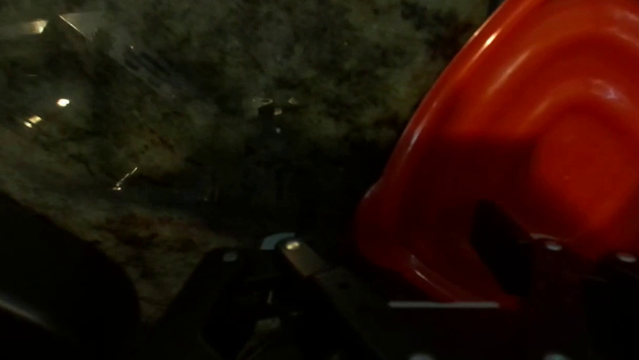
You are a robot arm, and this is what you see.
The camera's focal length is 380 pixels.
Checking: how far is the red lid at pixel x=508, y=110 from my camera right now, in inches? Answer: 6.0 inches
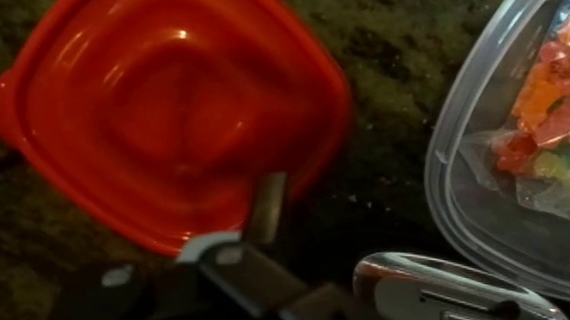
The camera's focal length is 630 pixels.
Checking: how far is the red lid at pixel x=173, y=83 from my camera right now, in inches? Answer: 13.0 inches
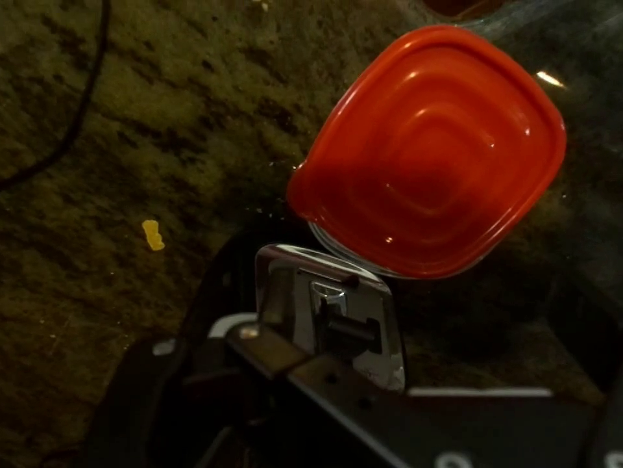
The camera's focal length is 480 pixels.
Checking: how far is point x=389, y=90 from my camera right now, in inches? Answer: 11.4 inches
